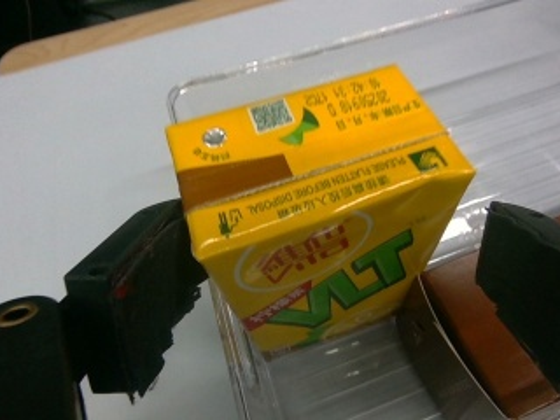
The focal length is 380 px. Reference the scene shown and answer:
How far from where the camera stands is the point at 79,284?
0.203 ft

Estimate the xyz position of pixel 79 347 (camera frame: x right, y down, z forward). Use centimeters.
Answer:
(-3.3, 2.3, 6.5)

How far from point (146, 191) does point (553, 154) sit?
9.62 inches

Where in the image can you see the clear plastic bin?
(545, 132)

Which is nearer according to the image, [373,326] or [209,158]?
[209,158]

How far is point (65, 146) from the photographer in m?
0.264

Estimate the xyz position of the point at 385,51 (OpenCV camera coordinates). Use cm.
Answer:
(8.0, -11.9, 28.1)

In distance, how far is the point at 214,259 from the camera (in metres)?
0.080

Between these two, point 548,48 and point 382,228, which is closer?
point 382,228

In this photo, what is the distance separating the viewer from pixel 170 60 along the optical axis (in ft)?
0.998

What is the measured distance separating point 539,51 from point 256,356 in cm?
28.4

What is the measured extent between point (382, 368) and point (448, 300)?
2.42 inches

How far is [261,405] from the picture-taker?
16.2cm

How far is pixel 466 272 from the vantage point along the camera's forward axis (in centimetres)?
12.2

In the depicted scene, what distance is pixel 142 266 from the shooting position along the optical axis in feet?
0.227

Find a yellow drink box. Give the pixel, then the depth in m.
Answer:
(321, 210), 0.079 m

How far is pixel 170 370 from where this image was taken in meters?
0.177

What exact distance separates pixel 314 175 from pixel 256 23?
28.0 centimetres

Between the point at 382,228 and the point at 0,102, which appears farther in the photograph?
the point at 0,102
